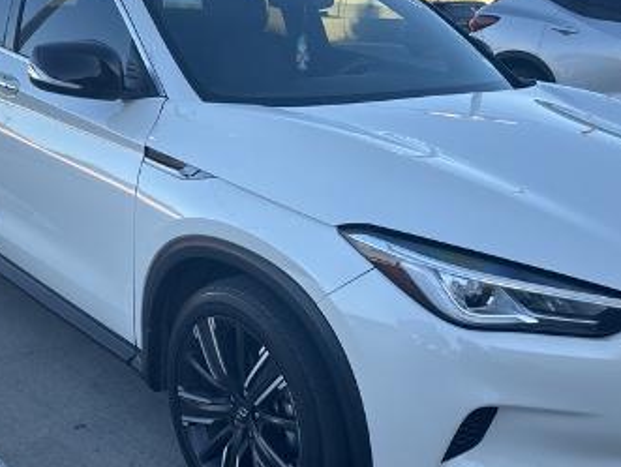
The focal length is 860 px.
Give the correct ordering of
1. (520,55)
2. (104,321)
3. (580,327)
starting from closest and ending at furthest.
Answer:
(580,327) < (104,321) < (520,55)

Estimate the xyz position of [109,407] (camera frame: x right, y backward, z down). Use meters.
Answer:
(-0.83, -3.48, 0.72)

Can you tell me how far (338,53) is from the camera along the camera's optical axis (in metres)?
3.33

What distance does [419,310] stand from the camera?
2.04m

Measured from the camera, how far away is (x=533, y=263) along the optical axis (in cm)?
205

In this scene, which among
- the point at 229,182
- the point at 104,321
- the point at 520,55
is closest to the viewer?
the point at 229,182

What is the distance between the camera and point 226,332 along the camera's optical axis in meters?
2.59

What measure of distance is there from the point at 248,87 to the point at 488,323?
1282 millimetres

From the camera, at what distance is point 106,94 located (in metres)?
2.85

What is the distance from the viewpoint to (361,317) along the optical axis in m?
2.11

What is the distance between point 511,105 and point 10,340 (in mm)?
2550

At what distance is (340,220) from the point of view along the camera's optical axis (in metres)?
2.22

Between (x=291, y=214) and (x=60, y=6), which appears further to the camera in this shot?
(x=60, y=6)

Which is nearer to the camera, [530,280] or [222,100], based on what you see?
[530,280]

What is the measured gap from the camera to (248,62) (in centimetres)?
300

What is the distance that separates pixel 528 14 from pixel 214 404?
6.84m

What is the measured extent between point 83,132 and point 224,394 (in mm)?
1124

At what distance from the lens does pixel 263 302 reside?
2.40 m

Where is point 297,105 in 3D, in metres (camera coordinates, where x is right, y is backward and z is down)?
(-0.04, -2.81, -0.41)

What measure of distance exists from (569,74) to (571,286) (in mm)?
6475

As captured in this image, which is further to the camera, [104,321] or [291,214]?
[104,321]

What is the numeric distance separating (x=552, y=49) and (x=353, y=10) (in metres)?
4.99

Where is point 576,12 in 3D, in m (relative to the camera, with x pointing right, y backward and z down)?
(2.49, -8.26, -2.07)
